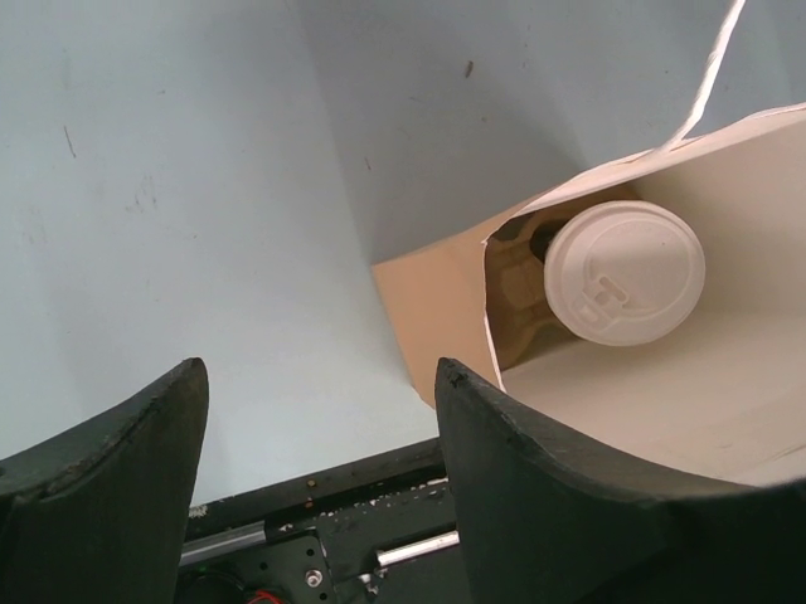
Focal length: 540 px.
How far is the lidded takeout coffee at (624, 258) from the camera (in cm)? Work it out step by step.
Physical span ~ 8.8 cm
Edges: (624, 200), (624, 346)
Span in the image = 346 - 200 = 146 px
Depth = focal length * physical span / span in the image = 540 * 8.8 / 146 = 32.5 cm
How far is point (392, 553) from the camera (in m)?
0.46
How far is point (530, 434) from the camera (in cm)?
9.0
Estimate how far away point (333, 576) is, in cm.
45.7
